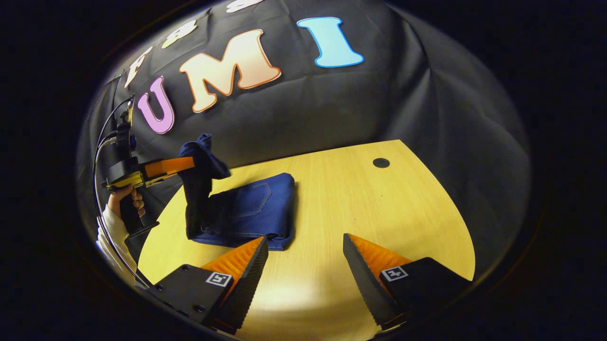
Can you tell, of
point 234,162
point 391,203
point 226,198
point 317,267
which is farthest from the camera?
point 234,162

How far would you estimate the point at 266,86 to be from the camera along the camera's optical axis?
41.3 cm

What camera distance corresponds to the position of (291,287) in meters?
0.208

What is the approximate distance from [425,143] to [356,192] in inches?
18.19

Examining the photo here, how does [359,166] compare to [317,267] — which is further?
[359,166]

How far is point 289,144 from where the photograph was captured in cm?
56.9

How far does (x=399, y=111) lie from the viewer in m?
0.468

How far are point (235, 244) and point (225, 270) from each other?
0.901ft

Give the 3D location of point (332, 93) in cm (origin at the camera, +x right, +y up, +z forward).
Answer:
(9.7, 30.6, 43.8)

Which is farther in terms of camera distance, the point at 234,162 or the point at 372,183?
the point at 234,162

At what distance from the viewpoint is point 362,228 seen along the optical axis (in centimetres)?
28.8

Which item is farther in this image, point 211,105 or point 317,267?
point 211,105

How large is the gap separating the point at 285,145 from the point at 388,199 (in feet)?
1.361

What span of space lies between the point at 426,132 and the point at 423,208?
430 millimetres

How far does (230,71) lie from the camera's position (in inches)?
13.99

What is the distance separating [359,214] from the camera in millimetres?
322

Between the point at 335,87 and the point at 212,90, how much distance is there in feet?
1.418

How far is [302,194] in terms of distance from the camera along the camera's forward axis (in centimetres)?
43.1

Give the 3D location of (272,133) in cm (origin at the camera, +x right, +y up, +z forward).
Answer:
(-11.2, 16.8, 53.4)

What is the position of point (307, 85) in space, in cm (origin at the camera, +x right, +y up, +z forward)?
(1.3, 32.5, 41.9)

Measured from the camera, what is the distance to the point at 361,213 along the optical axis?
0.323m

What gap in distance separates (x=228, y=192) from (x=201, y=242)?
212 mm

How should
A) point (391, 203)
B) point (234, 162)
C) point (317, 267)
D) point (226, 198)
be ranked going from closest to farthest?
point (317, 267)
point (391, 203)
point (226, 198)
point (234, 162)
